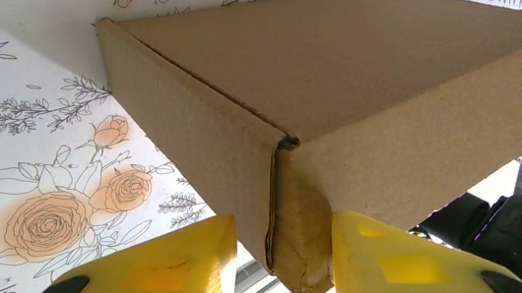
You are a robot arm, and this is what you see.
How should I move, left or right, to get my gripper in line with the box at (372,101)?
Right.
What distance separates the box from the camera?
10.5 centimeters.
